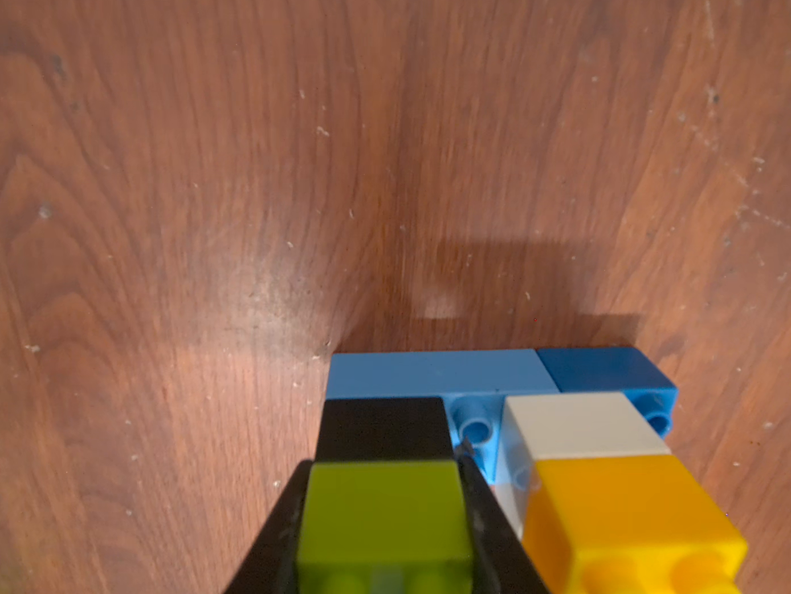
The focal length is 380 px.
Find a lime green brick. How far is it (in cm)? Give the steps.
Location: (384, 553)
Opposite edges: (300, 536), (468, 536)
Apparent size = 468 − 300 = 168 px
True size ≈ 2.9 cm
Distance = focal length × true size / apparent size = 380 × 2.9 / 168 = 6.6 cm
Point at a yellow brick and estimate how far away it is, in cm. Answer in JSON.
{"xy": [631, 542], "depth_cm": 6.9}
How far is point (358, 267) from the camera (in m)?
0.107
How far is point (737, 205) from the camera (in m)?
0.107
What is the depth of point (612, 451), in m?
0.085
